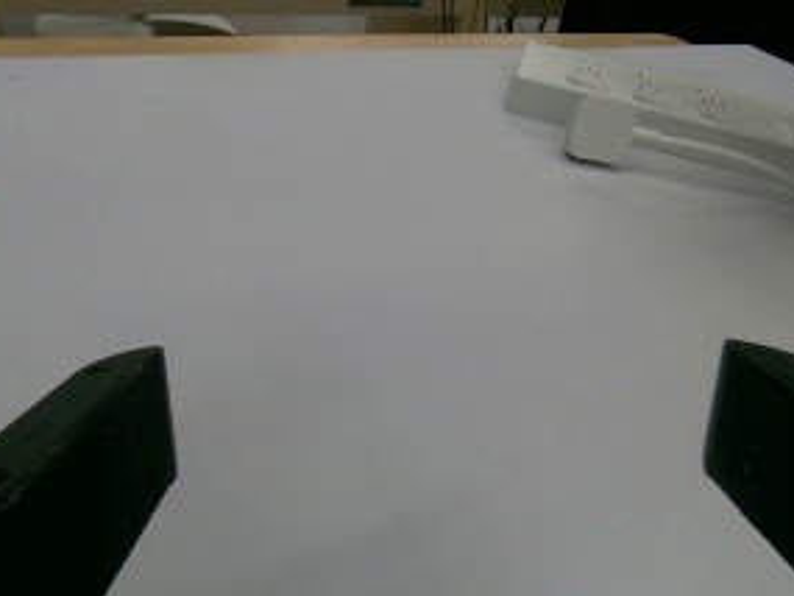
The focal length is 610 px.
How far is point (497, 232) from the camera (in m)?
0.302
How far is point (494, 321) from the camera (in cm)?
25.2
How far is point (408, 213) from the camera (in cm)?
30.4
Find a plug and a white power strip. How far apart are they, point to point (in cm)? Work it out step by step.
Plug: pixel (603, 118), depth ≈ 35.8 cm
White power strip: pixel (697, 115), depth ≈ 39.4 cm
Gap across the image ≈ 7.7 cm
Depth gap = 39.4 − 35.8 = 3.6 cm
Distance = √(gap across the image² + depth gap²) = √(7.7² + 3.6²) = 8.5 cm
